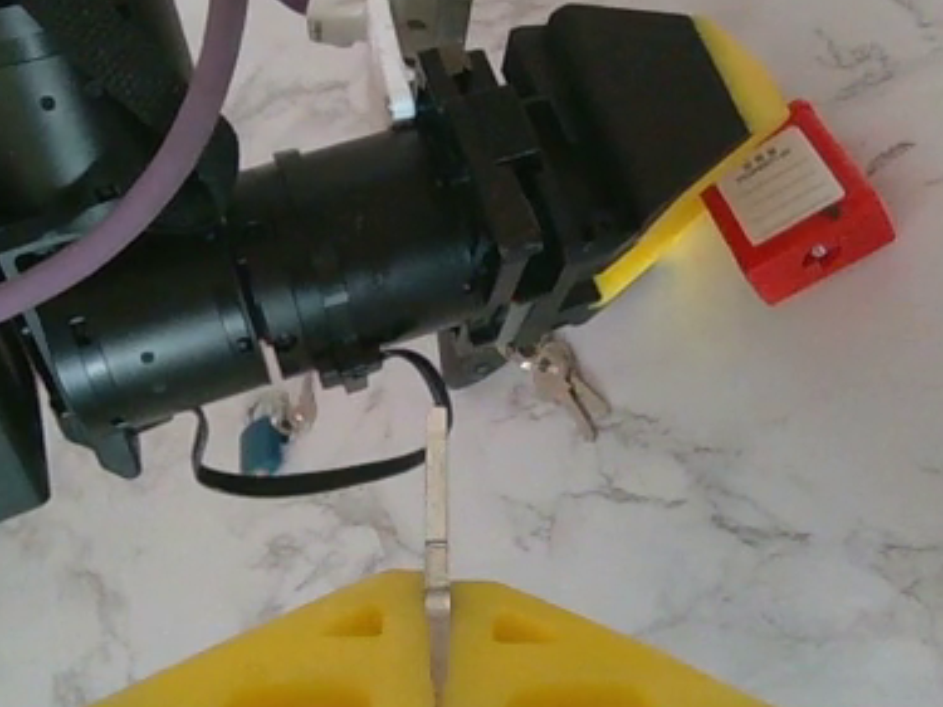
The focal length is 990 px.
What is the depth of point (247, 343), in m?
0.23
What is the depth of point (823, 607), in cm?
24.2
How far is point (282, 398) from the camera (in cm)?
47.2
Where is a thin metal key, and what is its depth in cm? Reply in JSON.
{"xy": [562, 381], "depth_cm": 33.6}
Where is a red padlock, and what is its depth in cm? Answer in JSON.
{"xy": [800, 215], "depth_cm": 26.3}
